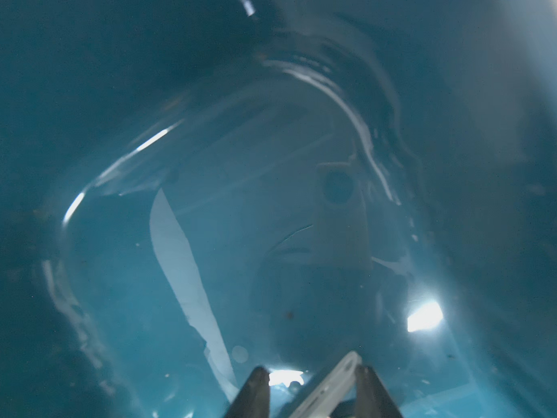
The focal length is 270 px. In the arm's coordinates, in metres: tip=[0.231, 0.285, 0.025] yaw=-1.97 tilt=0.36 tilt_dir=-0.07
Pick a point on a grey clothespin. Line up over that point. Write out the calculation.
Grey clothespin: at (323, 395)
Going straight down, the gripper lands at: (321, 345)
Error right in the picture ≈ 0.001 m
Error up in the picture ≈ -0.016 m
Picture right, in the arm's axes = (cos(yaw), sin(yaw)) = (cos(-1.97), sin(-1.97)) = (-0.389, -0.921)
Picture up, in the arm's axes = (-sin(yaw), cos(yaw)) = (0.921, -0.389)
Move = error right × picture right + error up × picture up = 0.001 × (-0.389, -0.921) + (-0.016) × (0.921, -0.389) = (-0.015, 0.005) m
Goal = tip + move = (0.231, 0.285) + (-0.015, 0.005) = (0.216, 0.290) m
Length of the move = √((-0.015)² + 0.005²) = 0.016 m
Lined up already (within 0.02 m)? 0.016 < 0.02, so yes
